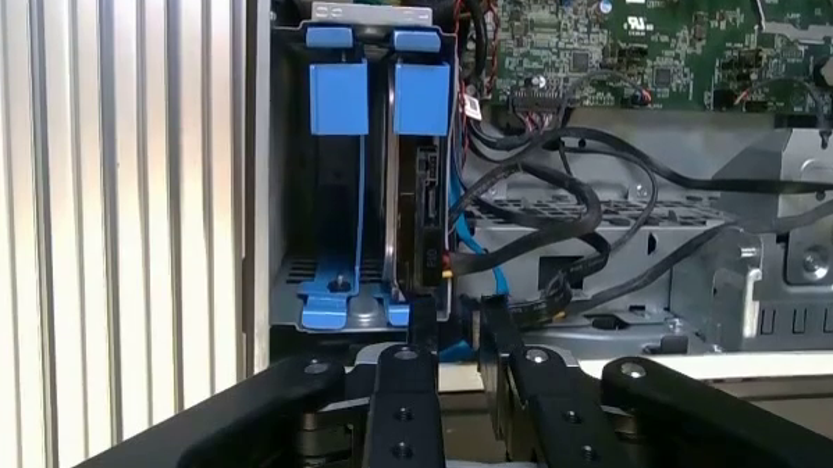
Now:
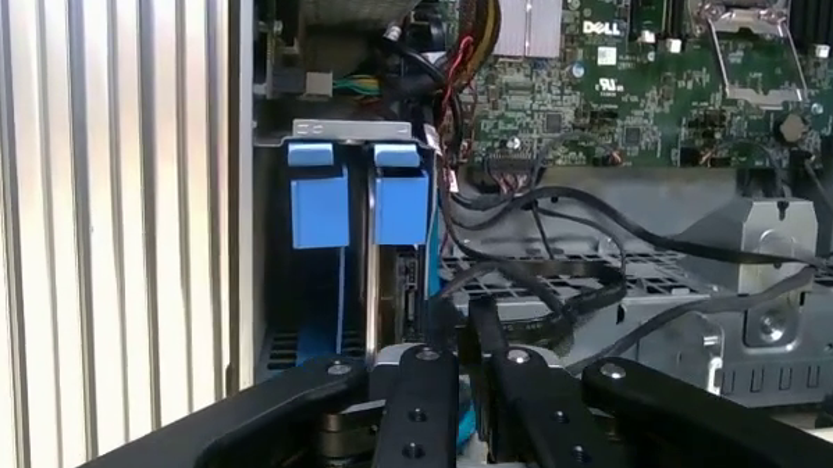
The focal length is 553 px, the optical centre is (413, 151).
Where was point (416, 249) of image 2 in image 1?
[437, 143]
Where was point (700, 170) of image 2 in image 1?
[734, 115]
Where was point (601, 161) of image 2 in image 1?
[630, 101]
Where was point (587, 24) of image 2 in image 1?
out of view
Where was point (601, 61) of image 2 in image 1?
out of view
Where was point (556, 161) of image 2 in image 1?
[584, 102]
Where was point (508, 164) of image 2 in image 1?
[533, 103]
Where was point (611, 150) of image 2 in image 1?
[640, 90]
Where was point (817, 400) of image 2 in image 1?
out of view
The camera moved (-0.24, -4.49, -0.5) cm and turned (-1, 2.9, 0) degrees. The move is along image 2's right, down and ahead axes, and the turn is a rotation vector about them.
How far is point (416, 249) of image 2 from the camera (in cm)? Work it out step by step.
In image 1: (437, 143)
Lens distortion: small
Without the rotation = (437, 143) rotated by (1, -2.9, 0) degrees = (409, 133)
Parallax in y = 133 - 249 = -116 px
Pixels from centre = 133 - 151 = -18 px
Depth = (focal length · move down - pixels from centre · move ahead) / parallax = (553 · (-4.49) - (-18) · (-0.5)) / (-116) = (-2482.97 - 9) / (-116) = -2491.97 / (-116) = 21.5 cm
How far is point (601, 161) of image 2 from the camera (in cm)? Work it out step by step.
In image 1: (630, 101)
Lens distortion: small
Without the rotation = (630, 101) rotated by (1, -2.9, 0) degrees = (599, 92)
Parallax in y = 92 - 161 = -69 px
Pixels from centre = 92 - 151 = -59 px
Depth = (focal length · move down - pixels from centre · move ahead) / parallax = (553 · (-4.49) - (-59) · (-0.5)) / (-69) = (-2482.97 - 29.5) / (-69) = -2512.47 / (-69) = 36.4 cm
